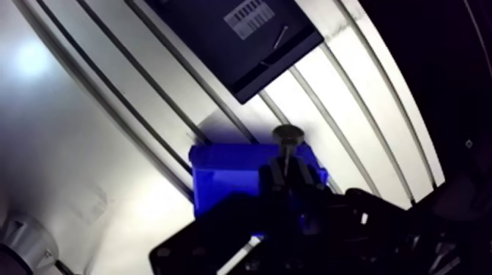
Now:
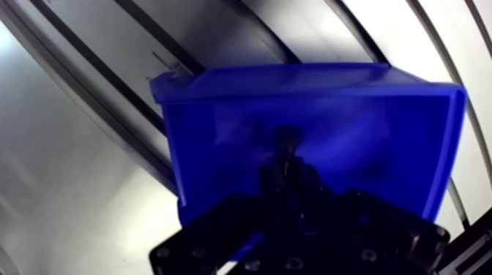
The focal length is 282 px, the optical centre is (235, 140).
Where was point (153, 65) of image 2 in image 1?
[184, 137]
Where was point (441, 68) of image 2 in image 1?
[338, 144]
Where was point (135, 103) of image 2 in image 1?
[172, 153]
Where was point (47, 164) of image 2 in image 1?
[112, 180]
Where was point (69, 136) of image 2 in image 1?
[131, 167]
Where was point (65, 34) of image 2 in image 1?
[131, 111]
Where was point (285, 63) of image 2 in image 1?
[251, 142]
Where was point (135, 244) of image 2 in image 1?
[162, 228]
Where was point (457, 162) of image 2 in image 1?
hidden
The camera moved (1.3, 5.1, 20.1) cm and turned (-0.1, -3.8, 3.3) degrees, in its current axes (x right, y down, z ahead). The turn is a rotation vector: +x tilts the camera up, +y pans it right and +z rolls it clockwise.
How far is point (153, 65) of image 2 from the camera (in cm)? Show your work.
In image 1: (184, 137)
Lens distortion: too large to triangulate
Depth by eye ≈ 18.7 cm
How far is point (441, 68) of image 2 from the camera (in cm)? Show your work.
In image 1: (338, 144)
Lens distortion: too large to triangulate
Depth by eye ≈ 16.7 cm
